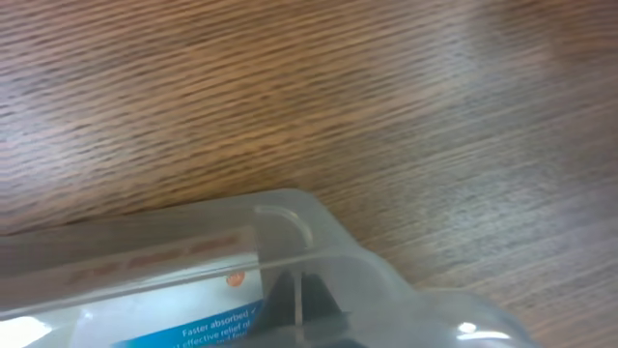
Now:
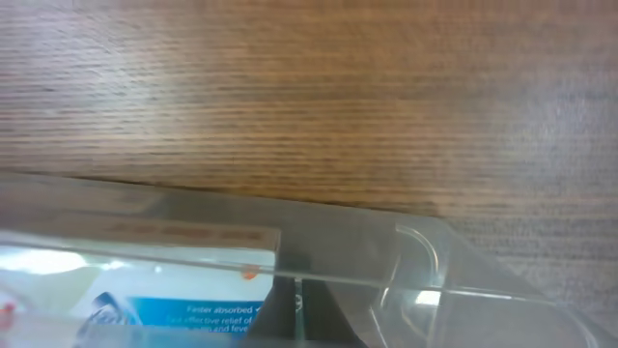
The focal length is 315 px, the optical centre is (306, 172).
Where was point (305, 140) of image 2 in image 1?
[103, 122]
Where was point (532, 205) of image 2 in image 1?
[370, 115]
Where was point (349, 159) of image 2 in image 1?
[161, 128]
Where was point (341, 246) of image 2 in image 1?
[195, 221]
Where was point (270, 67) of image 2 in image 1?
[22, 50]
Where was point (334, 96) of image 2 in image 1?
[114, 63]
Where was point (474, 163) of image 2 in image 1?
[296, 91]
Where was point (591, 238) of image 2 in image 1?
[436, 130]
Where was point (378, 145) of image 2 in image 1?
[186, 103]
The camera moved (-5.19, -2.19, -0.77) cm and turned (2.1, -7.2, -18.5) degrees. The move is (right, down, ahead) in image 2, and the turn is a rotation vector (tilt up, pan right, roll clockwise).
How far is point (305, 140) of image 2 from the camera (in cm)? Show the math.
Match in image 1: (103, 122)
Lens distortion: small
Corrected for the turn = (103, 122) rotated by (-2.1, 7.2, 18.5) degrees = (178, 85)
Parallax in x = 178 − 305 = -127 px
Pixels from centre = 178 − 306 = -128 px
Depth = (focal length × move right − pixels from centre × move ahead) / parallax = (315 × (-5.19) − (-128) × (-0.77)) / (-127) = (-1634.85 − 98.56) / (-127) = -1733.41 / (-127) = 13.6 cm
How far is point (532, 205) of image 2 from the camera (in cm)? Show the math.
Match in image 1: (370, 115)
Lens distortion: small
Corrected for the turn = (370, 115) rotated by (-2.1, 7.2, 18.5) degrees = (425, 155)
Parallax in x = 425 − 532 = -107 px
Pixels from centre = 425 − 306 = 119 px
Depth = (focal length × move right − pixels from centre × move ahead) / parallax = (315 × (-5.19) − 119 × (-0.77)) / (-107) = (-1634.85 − (-91.63)) / (-107) = -1543.22 / (-107) = 14.4 cm
